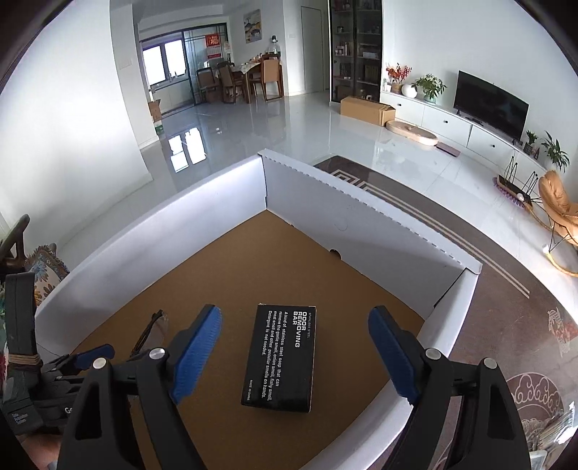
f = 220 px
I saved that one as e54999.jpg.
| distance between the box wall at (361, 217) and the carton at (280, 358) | 15.0cm |
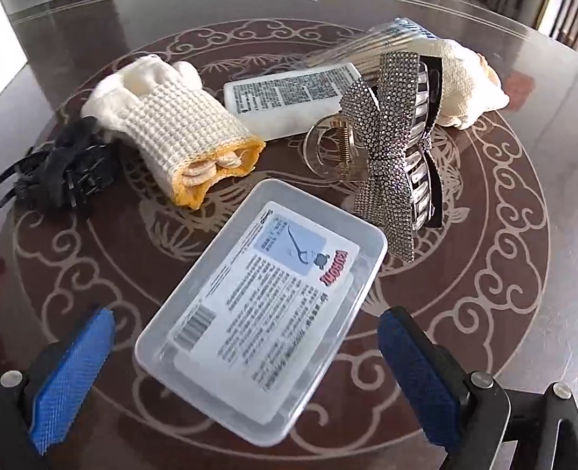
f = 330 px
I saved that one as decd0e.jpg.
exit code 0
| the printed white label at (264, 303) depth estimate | 10.9cm |
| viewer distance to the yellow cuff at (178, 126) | 14.4cm |
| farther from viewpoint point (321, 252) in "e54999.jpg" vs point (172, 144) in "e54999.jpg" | point (172, 144) in "e54999.jpg" |
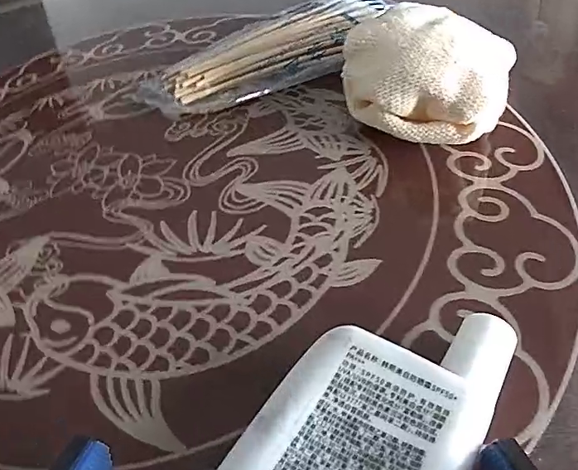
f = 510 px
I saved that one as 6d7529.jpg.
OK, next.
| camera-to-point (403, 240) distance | 16.1cm |
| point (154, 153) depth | 20.3cm |
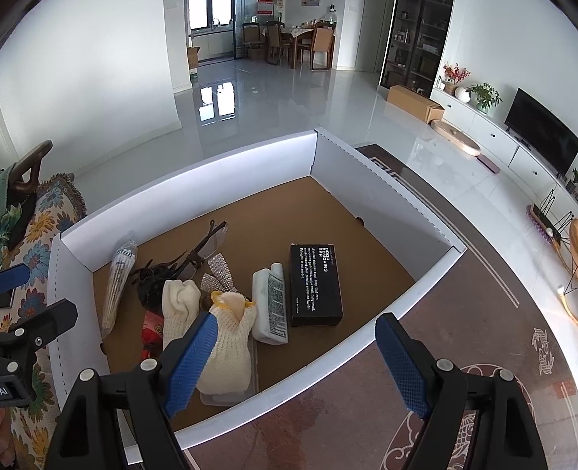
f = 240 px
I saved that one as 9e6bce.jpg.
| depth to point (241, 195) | 39.9cm |
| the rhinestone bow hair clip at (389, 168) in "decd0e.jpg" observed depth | 13.0cm |
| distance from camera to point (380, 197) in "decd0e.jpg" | 13.9cm |
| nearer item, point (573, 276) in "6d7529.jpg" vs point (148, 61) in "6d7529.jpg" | point (573, 276) in "6d7529.jpg" |
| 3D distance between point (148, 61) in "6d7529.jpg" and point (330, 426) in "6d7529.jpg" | 23.2cm |
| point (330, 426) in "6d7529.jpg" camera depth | 10.2cm |
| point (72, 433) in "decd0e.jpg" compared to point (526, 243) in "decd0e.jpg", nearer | point (72, 433) in "decd0e.jpg" |
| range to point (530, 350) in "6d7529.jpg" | 13.0cm |
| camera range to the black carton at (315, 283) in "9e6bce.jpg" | 26.8cm |
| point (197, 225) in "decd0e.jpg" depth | 15.7cm |
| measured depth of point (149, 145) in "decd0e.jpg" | 14.3cm |
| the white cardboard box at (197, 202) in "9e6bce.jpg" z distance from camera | 35.8cm |
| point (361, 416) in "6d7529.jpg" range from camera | 10.3cm |
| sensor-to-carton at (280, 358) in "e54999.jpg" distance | 16.4cm |
